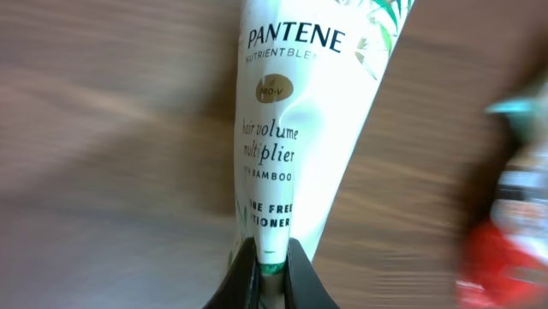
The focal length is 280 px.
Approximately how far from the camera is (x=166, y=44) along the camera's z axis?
182mm

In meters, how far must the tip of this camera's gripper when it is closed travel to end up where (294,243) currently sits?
0.012

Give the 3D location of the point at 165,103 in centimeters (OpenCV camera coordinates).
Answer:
(-7.0, -3.3, 18.4)

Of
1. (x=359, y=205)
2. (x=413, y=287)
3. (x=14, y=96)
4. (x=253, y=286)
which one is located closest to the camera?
(x=253, y=286)

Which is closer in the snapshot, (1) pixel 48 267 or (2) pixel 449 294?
(1) pixel 48 267

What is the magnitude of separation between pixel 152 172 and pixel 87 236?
0.057m

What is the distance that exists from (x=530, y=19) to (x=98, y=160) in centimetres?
39.7

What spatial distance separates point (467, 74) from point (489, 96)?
3.4 centimetres

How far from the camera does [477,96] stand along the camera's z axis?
0.840 feet

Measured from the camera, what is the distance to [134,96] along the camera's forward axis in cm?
17.9

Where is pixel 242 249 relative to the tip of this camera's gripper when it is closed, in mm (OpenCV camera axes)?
(-9, -6, -11)

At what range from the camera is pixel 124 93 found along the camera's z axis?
177mm

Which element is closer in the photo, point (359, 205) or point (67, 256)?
point (67, 256)

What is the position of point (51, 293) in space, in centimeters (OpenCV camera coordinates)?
(-13.9, 8.8, 17.3)

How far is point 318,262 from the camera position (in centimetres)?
22.1

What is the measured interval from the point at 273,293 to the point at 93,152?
0.508 ft

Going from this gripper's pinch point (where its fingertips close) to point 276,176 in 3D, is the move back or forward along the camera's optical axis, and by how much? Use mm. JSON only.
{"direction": "back", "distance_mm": 18}

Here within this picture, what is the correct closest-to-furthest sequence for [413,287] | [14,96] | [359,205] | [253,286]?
[253,286] < [14,96] < [359,205] < [413,287]

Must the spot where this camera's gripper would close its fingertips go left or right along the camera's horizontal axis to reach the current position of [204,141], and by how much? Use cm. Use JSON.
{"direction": "left", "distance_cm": 4.6}

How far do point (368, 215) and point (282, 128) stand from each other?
180 millimetres

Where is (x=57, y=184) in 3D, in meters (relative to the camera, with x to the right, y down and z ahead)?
(-0.132, 0.019, 0.170)

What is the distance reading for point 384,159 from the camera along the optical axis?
0.763 feet

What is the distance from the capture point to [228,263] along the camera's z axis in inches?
7.92

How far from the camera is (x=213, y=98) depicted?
0.631ft

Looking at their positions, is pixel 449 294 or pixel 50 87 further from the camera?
pixel 449 294

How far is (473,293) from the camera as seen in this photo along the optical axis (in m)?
0.261

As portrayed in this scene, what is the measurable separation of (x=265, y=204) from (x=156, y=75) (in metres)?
0.145
